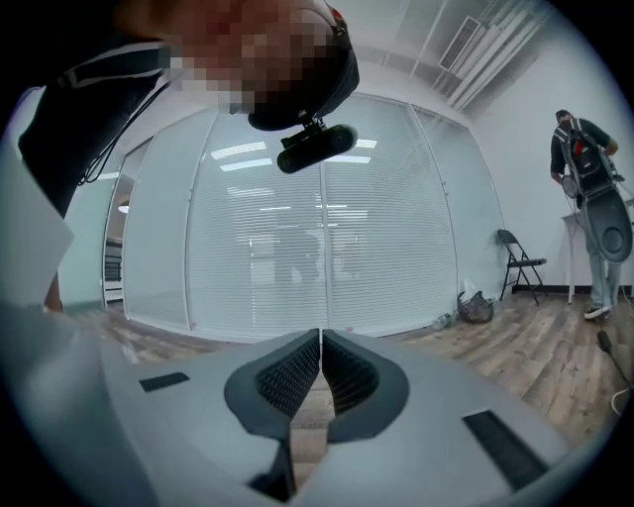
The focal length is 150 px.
(1) What distance is the spot at pixel [445, 200] from the camera at?
Solution: 1.025 m
(2) So how far away from us is the spot at pixel [201, 323] in this picture?
Solution: 0.841 m
(3) Determine whether the spot at pixel [392, 171] is located at a distance greater than 0.8 m from the camera. Return a boolean.
Solution: True
